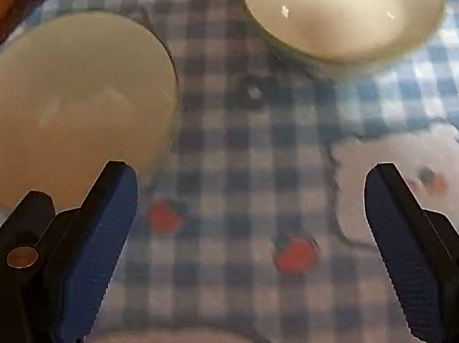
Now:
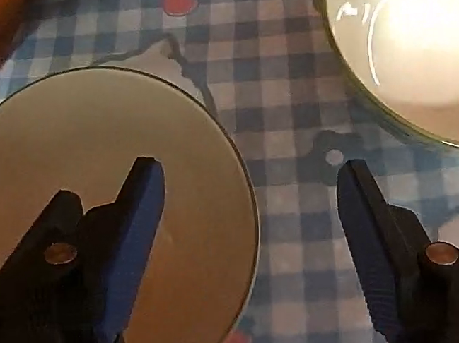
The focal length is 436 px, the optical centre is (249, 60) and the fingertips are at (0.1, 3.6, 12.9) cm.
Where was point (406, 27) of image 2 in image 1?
[310, 0]
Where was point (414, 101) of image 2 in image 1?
[315, 52]
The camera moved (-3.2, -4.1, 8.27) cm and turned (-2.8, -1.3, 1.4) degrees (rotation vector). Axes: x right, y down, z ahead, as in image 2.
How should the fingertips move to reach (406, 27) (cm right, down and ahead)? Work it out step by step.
Same point in image 1: (310, 0)
Lens distortion: too large to triangulate
Estimated depth ≈ 21.1 cm
Right of the camera ≈ 8.0 cm
Down from the camera ≈ -1.7 cm
From the fingertips = (right, down, depth) - fingertips = (8.0, -1.7, 21.1) - (0.1, 3.6, 12.9) = (7.9, -5.3, 8.2) cm
Would the fingertips close on that exact spot? no
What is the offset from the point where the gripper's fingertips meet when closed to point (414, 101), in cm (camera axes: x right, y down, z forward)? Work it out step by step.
Same point in image 1: (315, 52)
Lens distortion: too large to triangulate
Estimated depth ≈ 20.7 cm
Right of the camera ≈ 8.3 cm
Down from the camera ≈ 2.1 cm
From the fingertips = (right, down, depth) - fingertips = (8.3, 2.1, 20.7) - (0.1, 3.6, 12.9) = (8.2, -1.5, 7.8) cm
Would the fingertips close on that exact spot? no
